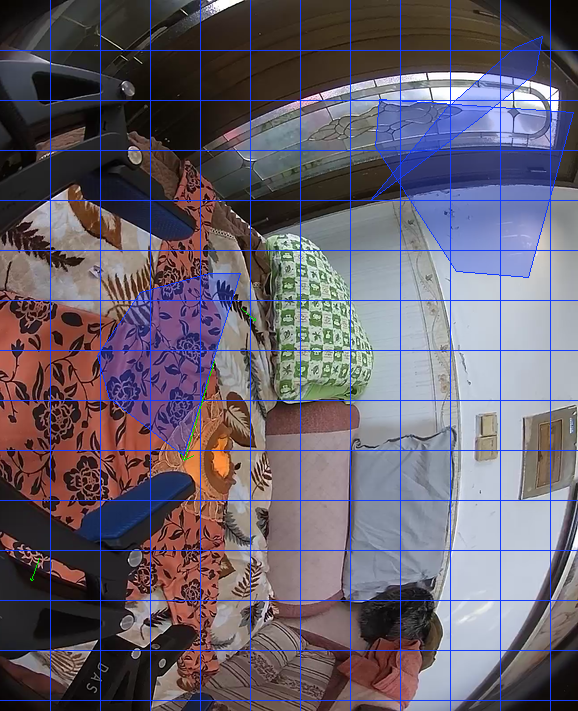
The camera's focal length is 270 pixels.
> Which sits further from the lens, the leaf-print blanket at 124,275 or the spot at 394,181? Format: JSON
{"result": "spot at 394,181"}
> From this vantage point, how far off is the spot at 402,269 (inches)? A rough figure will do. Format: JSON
{"result_in": 39}
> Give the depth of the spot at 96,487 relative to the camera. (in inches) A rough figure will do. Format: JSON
{"result_in": 12}
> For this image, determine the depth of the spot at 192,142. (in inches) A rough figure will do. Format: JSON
{"result_in": 29}
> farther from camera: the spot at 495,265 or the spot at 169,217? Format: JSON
{"result": "spot at 495,265"}
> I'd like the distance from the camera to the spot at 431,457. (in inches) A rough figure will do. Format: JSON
{"result_in": 29}
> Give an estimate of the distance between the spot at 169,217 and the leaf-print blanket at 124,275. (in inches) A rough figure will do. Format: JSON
{"result_in": 15}
